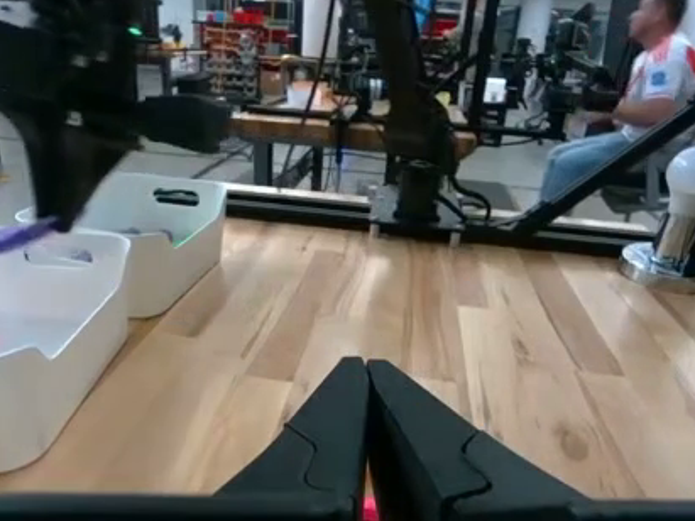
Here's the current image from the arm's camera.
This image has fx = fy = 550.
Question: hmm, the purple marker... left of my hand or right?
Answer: left

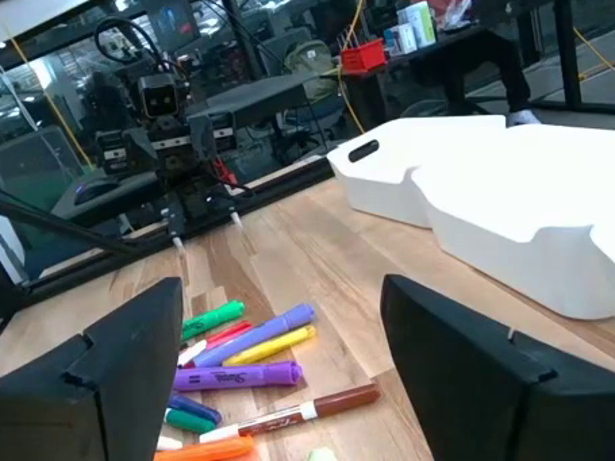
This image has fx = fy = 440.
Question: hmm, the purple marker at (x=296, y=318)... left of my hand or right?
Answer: right

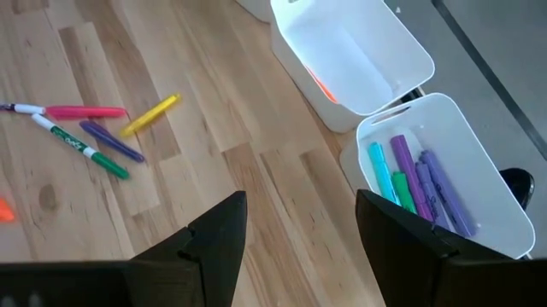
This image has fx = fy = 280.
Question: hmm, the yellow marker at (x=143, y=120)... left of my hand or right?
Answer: left

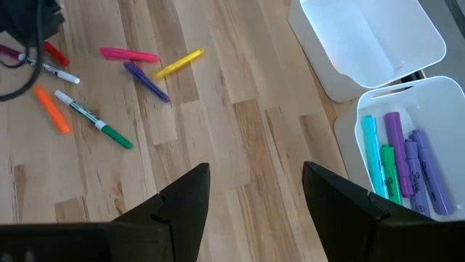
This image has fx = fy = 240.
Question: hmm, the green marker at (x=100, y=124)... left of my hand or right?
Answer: left

